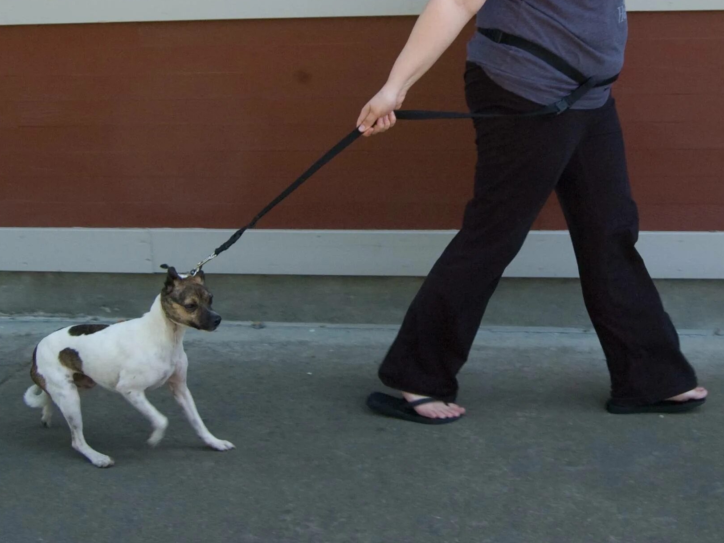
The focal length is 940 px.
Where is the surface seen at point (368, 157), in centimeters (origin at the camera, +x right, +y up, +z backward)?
(3, 55, -452)

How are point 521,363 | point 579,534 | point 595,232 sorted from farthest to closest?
point 521,363, point 595,232, point 579,534

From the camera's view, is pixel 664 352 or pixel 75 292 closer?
pixel 664 352

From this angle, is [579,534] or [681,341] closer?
[579,534]

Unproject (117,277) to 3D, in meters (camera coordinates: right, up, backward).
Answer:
(-1.25, -0.03, -4.81)

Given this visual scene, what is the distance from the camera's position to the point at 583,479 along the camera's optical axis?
10.5ft

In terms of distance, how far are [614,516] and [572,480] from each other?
9.8 inches

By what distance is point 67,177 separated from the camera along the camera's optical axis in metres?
4.73

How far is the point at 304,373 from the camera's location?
4231mm

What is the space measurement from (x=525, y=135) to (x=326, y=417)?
53.5 inches

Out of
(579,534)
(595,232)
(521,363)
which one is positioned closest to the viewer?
(579,534)

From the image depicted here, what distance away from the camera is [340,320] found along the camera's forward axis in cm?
477

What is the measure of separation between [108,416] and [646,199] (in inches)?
103

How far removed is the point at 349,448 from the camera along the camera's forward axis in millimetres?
3495

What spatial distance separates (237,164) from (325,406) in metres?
1.38

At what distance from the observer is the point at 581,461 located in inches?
132

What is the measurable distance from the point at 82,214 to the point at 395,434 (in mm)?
2147

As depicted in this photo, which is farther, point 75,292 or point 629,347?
point 75,292

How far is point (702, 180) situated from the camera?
4.38 meters

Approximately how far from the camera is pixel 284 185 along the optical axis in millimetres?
4606

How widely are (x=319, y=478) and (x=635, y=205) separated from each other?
1.55m

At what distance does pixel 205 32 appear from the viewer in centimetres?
445

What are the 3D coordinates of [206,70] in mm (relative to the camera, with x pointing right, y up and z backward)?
(-742, 961, -4498)
